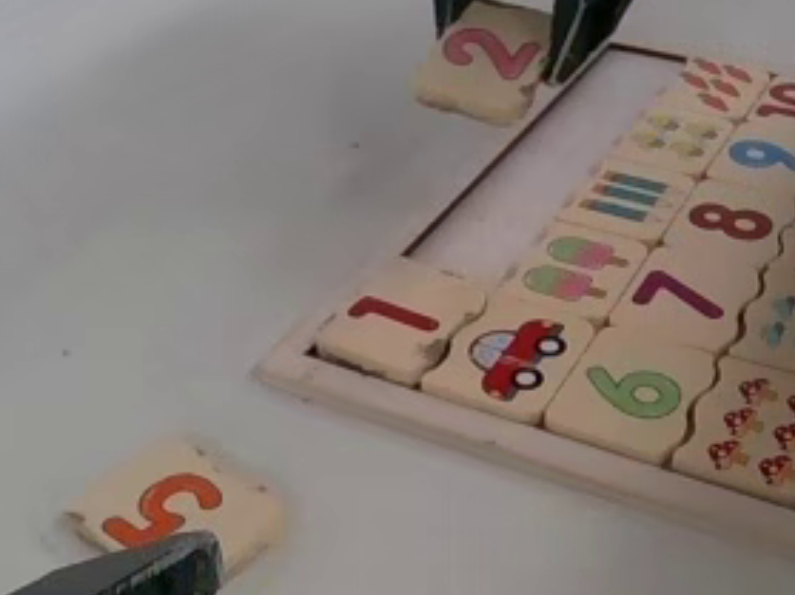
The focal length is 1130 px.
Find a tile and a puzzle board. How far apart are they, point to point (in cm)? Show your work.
Tile: at (631, 391), depth ≈ 23.9 cm
Puzzle board: at (688, 243), depth ≈ 28.0 cm
Difference in the image plane ≈ 4.3 cm
Depth difference = 28.0 - 23.9 = 4.1 cm
Total distance = √(difference in the image plane² + depth difference²) = √(4.3² + 4.1²) = 5.9 cm
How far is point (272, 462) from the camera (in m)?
0.229
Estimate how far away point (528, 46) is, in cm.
25.8
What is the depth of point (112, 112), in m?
0.340
